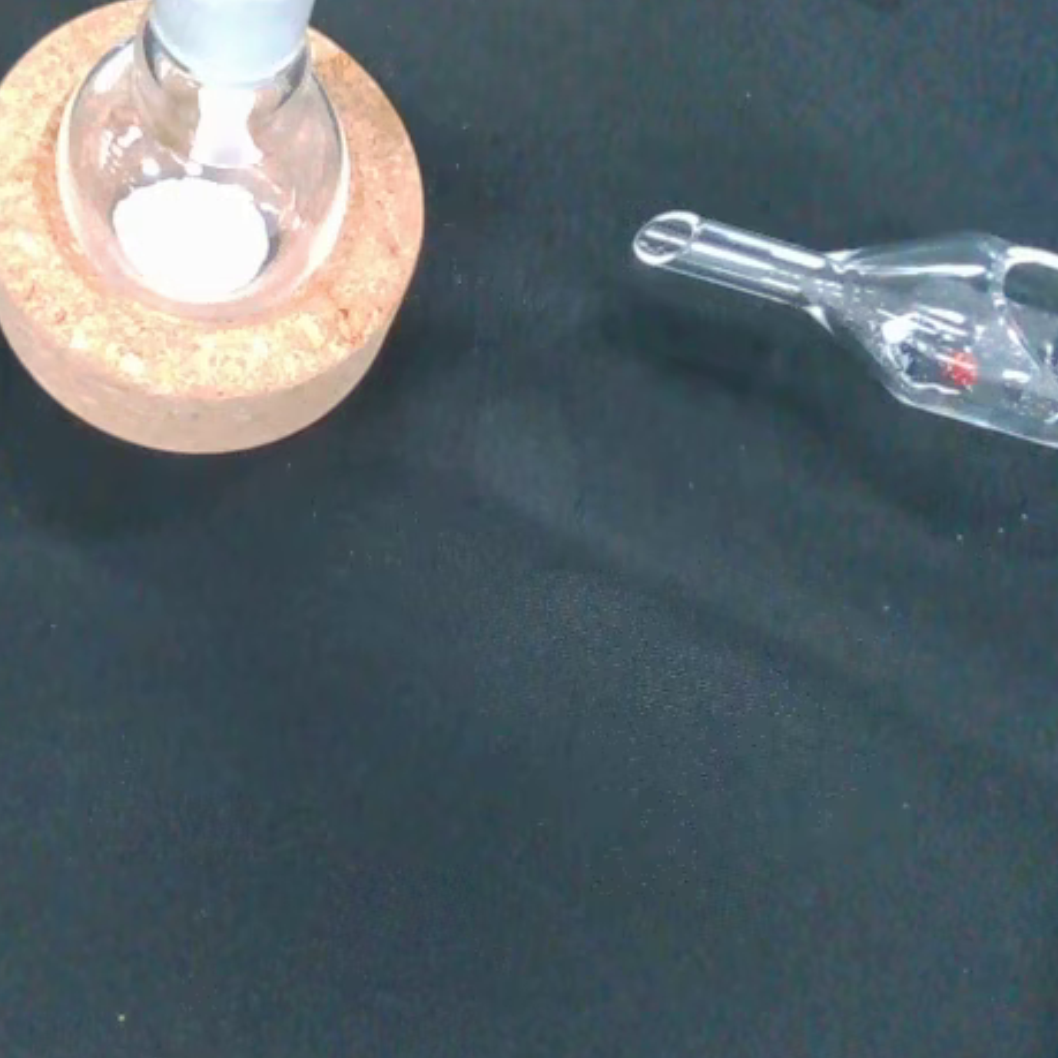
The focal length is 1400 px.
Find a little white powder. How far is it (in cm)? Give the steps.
Pixel: (192, 233)
Edge pixels: (133, 263), (258, 210)
Apparent size = sqrt((258 - 133)**2 + (263 - 210)**2) = 136 px
Actual size ~ 2.3 cm
Distance from the camera = focal length * actual size / apparent size = 1400 * 2.3 / 136 = 23.7 cm
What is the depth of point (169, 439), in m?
0.256
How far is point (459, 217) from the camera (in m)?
0.285
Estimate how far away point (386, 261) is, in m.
0.248
